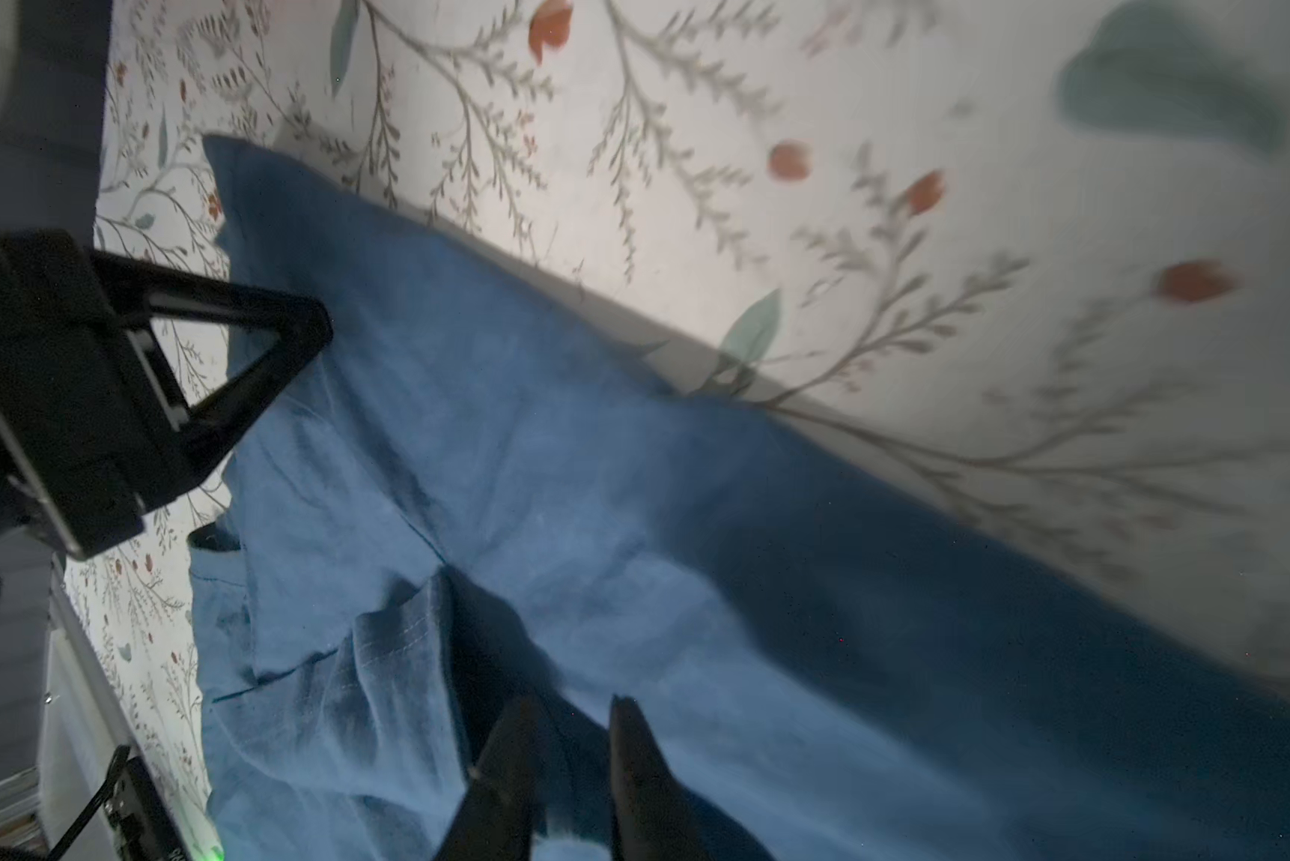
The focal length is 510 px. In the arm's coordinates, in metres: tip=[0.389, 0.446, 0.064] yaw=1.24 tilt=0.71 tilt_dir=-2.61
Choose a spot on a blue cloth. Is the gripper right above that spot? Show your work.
Blue cloth: at (501, 522)
Where the gripper would land: (657, 644)
Error right in the picture ~ -0.050 m
Error up in the picture ~ 0.024 m
Picture right, in the arm's axes = (cos(yaw), sin(yaw)) = (cos(1.24), sin(1.24)) = (0.325, 0.946)
Picture up, in the arm's axes = (-sin(yaw), cos(yaw)) = (-0.946, 0.325)
Move = error right * picture right + error up * picture up = -0.050 * (0.325, 0.946) + 0.024 * (-0.946, 0.325) = (-0.039, -0.040) m
Target = tip + move = (0.389, 0.446) + (-0.039, -0.040) = (0.350, 0.406) m
Length of the move = sqrt((-0.039)**2 + (-0.040)**2) = 0.056 m
Lined up (within 0.02 m)? 0.056 >= 0.02, so no
